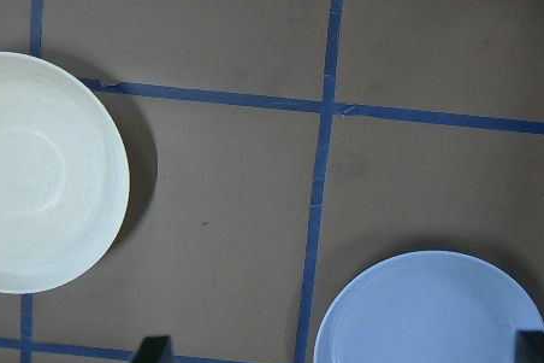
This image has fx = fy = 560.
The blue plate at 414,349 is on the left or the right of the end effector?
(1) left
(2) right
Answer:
2
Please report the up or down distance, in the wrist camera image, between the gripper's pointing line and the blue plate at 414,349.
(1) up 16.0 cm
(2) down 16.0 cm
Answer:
2
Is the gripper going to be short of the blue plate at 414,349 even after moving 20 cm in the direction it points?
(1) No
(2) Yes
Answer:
2
